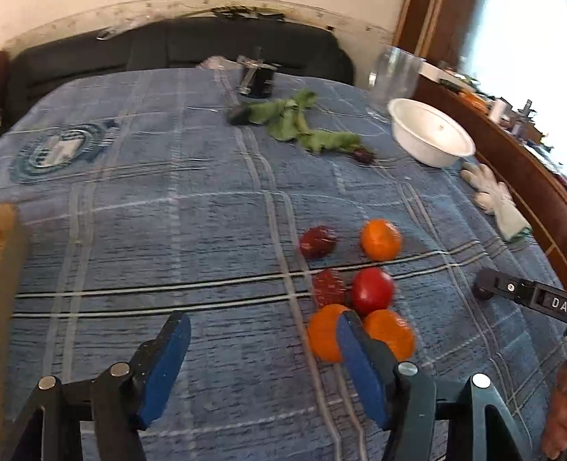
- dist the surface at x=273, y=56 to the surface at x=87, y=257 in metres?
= 1.225
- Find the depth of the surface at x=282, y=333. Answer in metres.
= 0.151
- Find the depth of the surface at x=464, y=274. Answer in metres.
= 0.215
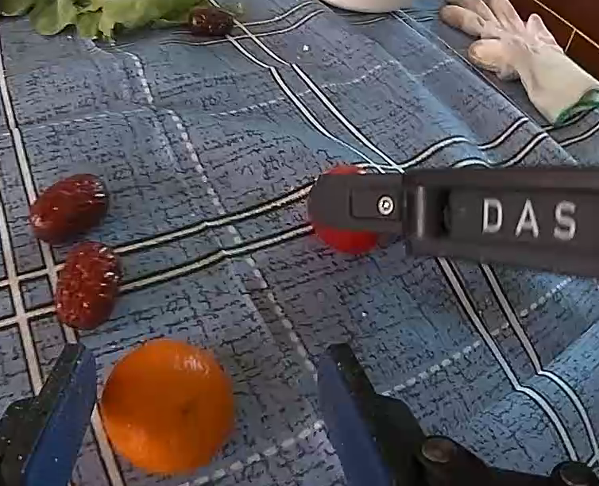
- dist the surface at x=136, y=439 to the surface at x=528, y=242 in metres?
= 0.095
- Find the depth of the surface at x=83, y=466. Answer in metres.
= 0.120
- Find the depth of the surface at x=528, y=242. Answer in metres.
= 0.082
